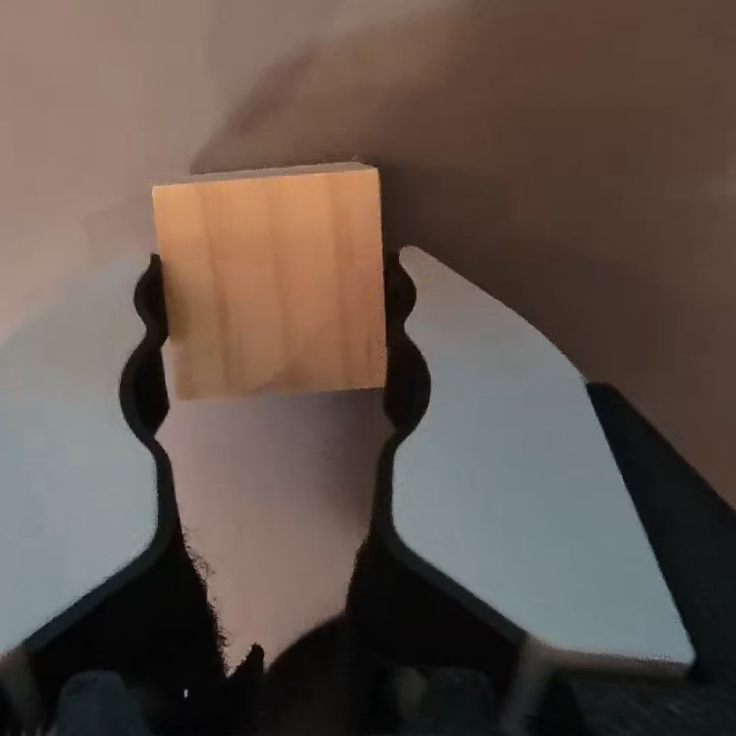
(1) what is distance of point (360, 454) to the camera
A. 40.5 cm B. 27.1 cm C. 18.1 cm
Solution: C. 18.1 cm
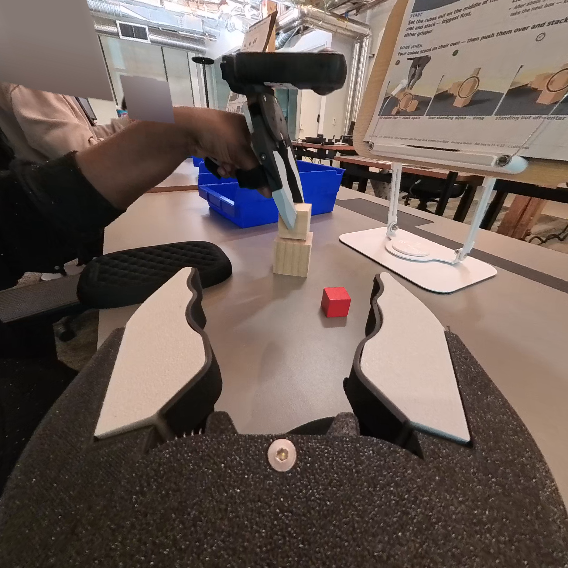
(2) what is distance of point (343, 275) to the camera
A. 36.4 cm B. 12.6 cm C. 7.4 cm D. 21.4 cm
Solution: A. 36.4 cm
